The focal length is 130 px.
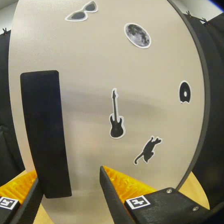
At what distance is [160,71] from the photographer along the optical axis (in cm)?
17.8

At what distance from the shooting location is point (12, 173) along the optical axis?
0.700m

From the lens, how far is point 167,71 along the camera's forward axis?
0.603 feet

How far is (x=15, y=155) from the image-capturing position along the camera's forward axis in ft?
2.423

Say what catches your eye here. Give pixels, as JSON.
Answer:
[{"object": "door", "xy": [110, 96]}, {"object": "handle", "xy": [45, 133]}]

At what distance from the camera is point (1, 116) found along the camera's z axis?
2.346 feet

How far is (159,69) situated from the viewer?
17.7 centimetres
